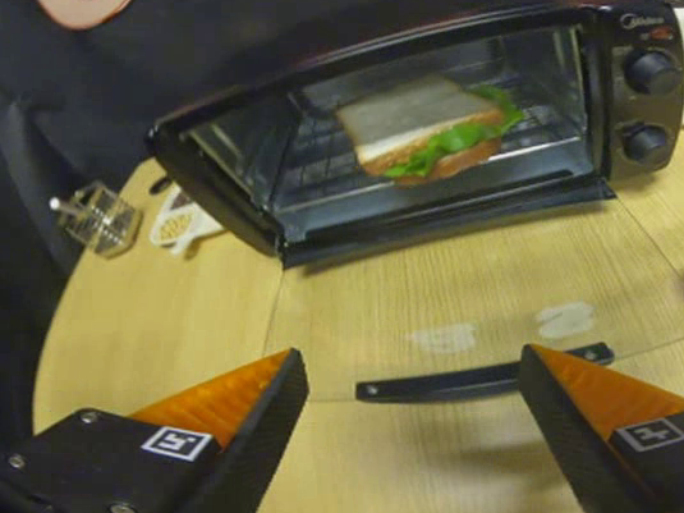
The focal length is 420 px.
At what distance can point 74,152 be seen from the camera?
98.1 cm

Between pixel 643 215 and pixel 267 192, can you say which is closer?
pixel 643 215

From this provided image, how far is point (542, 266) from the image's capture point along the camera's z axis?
0.28 meters

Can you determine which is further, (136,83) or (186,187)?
(136,83)

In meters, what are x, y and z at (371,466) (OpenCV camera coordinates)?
(0.013, 0.156, 0.239)

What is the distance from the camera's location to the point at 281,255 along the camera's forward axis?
36.0 centimetres

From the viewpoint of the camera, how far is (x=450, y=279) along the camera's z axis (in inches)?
12.15

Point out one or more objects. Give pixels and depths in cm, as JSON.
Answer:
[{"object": "toaster oven", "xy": [476, 108], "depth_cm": 26.7}]

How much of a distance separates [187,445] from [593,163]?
0.32 m

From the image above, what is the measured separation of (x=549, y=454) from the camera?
7.74 inches

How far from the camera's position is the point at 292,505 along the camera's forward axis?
238mm

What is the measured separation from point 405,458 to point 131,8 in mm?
946

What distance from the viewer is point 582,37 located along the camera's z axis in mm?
186

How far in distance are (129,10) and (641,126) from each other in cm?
91.0

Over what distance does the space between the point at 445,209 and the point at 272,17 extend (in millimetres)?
604

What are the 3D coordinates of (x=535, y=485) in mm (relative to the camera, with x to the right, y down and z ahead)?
(101, 156, 188)

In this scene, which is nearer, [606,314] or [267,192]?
[606,314]

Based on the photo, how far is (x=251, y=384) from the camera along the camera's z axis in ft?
0.42
